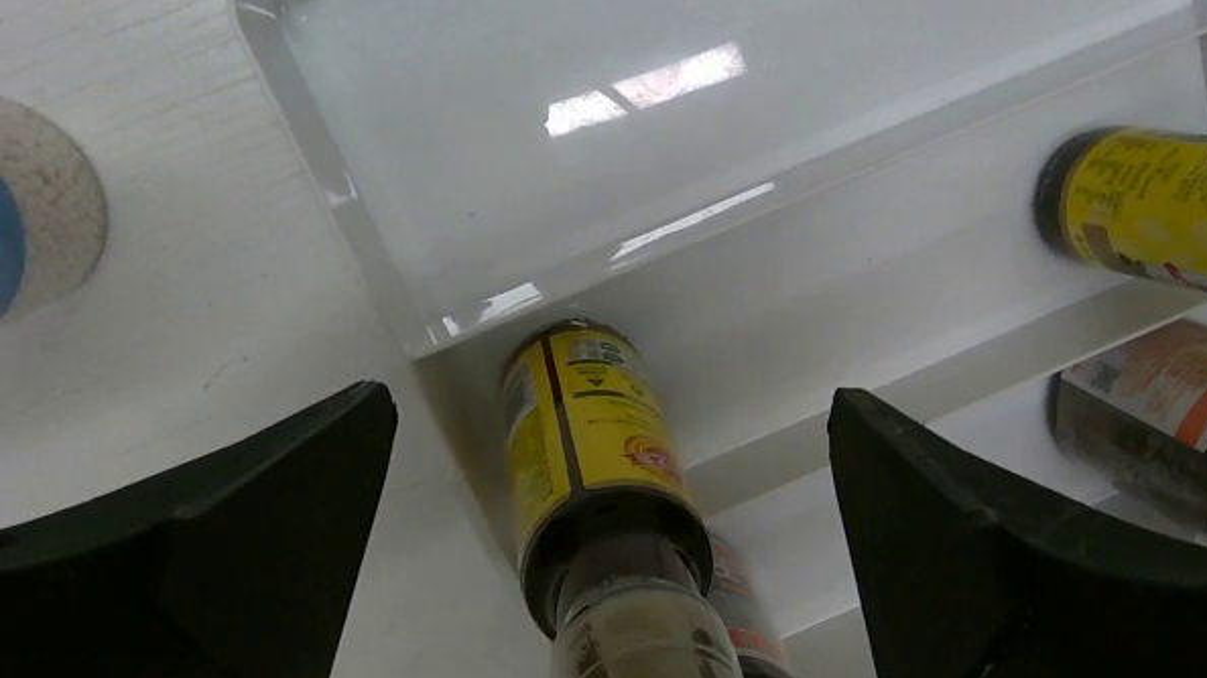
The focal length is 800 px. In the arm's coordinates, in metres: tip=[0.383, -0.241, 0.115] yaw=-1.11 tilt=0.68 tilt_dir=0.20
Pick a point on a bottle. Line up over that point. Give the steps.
Bottle: at (1199, 214)
Spot straight below the gripper: (556, 298)
Error right in the picture ≈ 0.153 m
Error up in the picture ≈ 0.030 m
Picture right, in the arm's axes = (cos(yaw), sin(yaw)) = (cos(-1.11), sin(-1.11)) = (0.445, -0.896)
Picture up, in the arm's axes = (-sin(yaw), cos(yaw)) = (0.896, 0.445)
Move = error right · picture right + error up · picture up = 0.153 · (0.445, -0.896) + 0.030 · (0.896, 0.445) = (0.095, -0.124) m
New position = tip + move = (0.383, -0.241) + (0.095, -0.124) = (0.478, -0.365) m
Length of the move = √(0.095² + (-0.124)²) = 0.156 m
Lined up already (within 0.02 m)? 0.156 ≥ 0.02, so no
